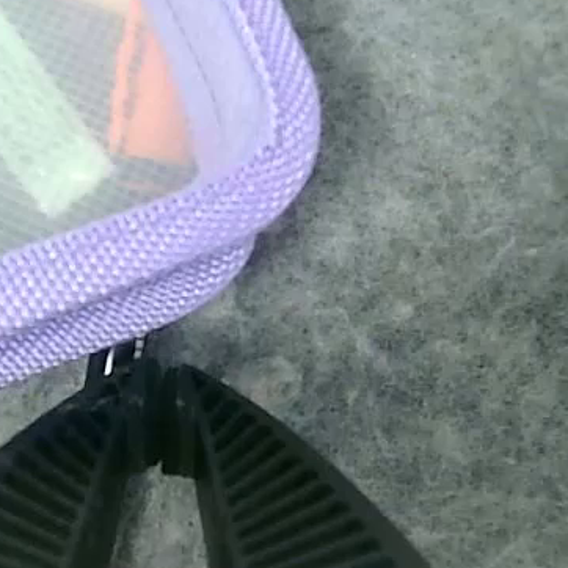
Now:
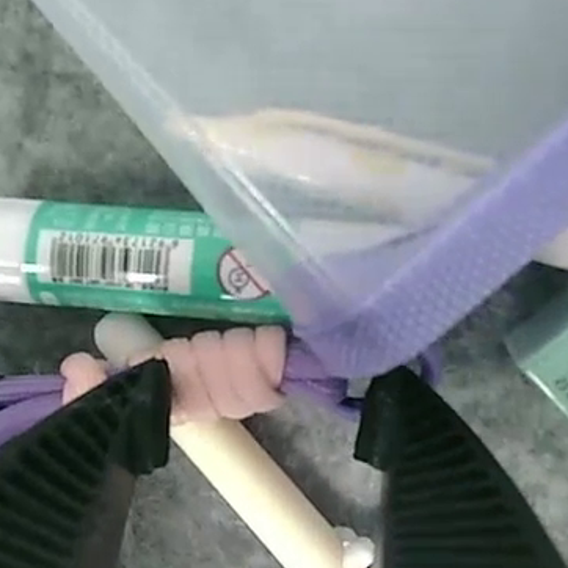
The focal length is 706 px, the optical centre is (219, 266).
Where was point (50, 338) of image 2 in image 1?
out of view
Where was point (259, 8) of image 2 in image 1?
out of view
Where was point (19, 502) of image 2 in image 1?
on the gripper
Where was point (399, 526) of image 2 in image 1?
on the gripper
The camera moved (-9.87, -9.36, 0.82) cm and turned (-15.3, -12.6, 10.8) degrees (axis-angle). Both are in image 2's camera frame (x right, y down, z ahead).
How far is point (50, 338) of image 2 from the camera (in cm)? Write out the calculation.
Match in image 1: out of view, so can't triangulate
Depth by eye ~ 15.1 cm
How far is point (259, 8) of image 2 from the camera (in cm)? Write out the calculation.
Match in image 1: out of view, so can't triangulate
Depth by eye ~ 13.0 cm
